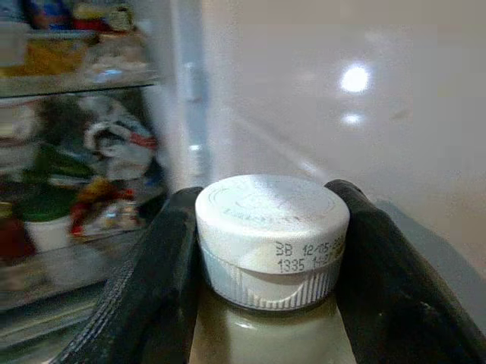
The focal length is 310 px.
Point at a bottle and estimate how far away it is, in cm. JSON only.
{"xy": [269, 249], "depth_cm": 5.9}
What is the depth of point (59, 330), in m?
0.52
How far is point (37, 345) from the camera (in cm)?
50.1
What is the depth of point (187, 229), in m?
0.07
